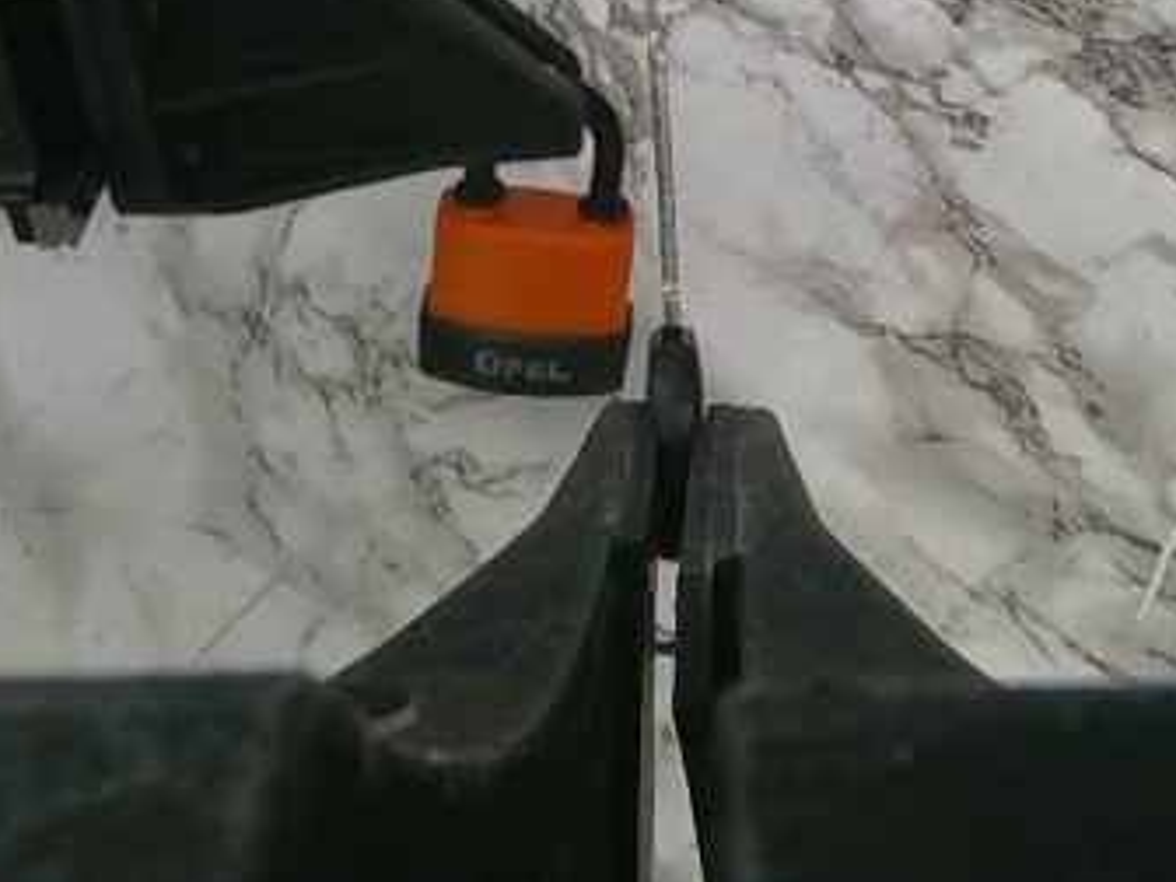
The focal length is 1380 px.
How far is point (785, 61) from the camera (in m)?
0.378
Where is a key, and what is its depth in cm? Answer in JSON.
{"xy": [670, 358], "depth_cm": 14.6}
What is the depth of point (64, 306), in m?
0.389
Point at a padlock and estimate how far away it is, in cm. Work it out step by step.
Location: (523, 316)
Opposite edges: (516, 392), (548, 191)
Size in the image = sqrt((548 - 516)**2 + (392 - 191)**2) = 204 px
True size ~ 4.4 cm
Distance = focal length * true size / size in the image = 1380 * 4.4 / 204 = 29.8 cm
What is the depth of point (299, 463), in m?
0.345
